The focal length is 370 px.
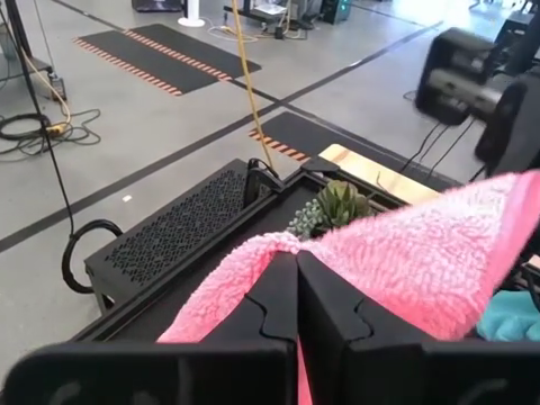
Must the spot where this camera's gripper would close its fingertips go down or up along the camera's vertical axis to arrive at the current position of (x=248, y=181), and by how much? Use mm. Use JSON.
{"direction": "up", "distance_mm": 60}

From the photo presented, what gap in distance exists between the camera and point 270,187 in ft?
2.203

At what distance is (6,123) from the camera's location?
2.200m

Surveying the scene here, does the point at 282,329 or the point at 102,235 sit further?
the point at 102,235

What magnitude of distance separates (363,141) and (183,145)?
126.4 centimetres

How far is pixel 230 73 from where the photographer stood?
3.200 metres

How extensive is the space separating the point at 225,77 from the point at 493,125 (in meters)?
3.140

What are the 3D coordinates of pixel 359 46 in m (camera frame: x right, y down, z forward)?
(1.026, -1.791, 4.207)

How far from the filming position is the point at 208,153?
2.255 metres

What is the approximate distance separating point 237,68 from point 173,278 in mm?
3105

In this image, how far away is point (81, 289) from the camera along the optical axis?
1294 millimetres

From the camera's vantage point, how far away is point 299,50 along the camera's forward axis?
3.903m

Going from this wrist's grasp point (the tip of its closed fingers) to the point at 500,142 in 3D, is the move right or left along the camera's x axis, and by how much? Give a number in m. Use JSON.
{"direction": "right", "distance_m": 0.119}

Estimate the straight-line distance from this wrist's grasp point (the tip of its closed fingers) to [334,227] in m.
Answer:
0.445

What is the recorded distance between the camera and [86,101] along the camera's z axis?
8.369ft

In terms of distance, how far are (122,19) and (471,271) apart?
4566 mm

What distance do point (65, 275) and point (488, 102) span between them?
1.381m

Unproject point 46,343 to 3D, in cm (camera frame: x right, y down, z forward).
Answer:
(-77.6, 49.0, 122.9)

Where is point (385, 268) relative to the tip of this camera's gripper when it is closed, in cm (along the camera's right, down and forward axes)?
(3.1, 0.2, 1.1)

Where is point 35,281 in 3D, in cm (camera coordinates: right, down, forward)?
(-93.8, 31.7, 141.8)

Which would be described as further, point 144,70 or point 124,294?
point 144,70

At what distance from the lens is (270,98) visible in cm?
297.1

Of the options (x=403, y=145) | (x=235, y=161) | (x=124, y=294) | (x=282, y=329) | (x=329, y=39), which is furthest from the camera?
(x=329, y=39)

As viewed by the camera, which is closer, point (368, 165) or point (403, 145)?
point (368, 165)

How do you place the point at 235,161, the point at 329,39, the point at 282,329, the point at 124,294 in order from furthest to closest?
the point at 329,39, the point at 235,161, the point at 124,294, the point at 282,329

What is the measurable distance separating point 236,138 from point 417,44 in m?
3.256

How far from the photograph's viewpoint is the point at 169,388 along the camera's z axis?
3.6 centimetres
